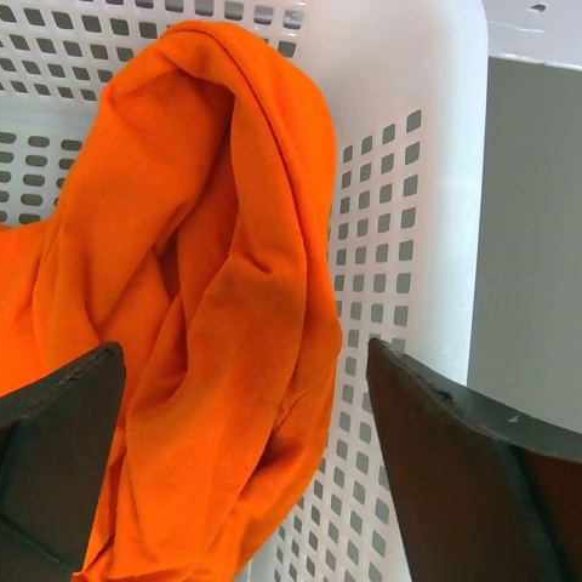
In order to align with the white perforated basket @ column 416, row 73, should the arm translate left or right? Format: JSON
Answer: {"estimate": "right"}
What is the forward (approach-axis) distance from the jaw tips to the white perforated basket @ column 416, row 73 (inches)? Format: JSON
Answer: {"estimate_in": 2.4}
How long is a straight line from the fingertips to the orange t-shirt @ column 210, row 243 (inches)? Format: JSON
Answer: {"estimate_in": 1.6}
